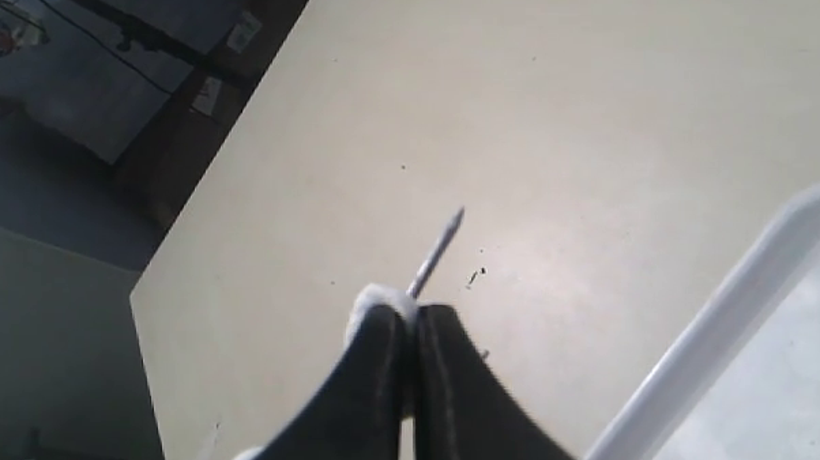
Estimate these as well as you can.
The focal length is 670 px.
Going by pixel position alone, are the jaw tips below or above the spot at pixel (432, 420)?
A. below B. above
B.

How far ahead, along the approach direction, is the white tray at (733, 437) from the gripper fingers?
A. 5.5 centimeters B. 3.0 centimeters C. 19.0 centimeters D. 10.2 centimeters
D.

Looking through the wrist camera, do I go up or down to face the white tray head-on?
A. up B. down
B.

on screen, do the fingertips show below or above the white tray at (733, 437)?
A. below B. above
B.

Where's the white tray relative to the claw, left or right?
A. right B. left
A.

